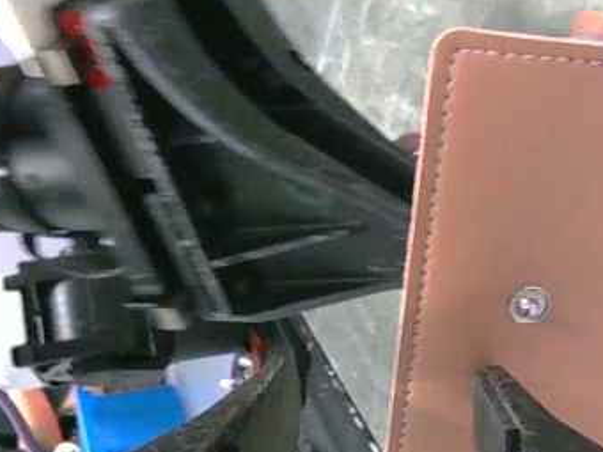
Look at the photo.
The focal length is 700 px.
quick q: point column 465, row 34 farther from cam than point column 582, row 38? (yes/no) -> No
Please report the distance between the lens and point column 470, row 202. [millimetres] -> 141 millimetres
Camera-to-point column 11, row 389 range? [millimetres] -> 437 millimetres
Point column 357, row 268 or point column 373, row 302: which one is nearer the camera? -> Point column 357, row 268
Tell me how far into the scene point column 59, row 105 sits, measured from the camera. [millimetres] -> 198 millimetres
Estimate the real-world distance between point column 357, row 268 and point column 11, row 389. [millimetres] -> 301 millimetres
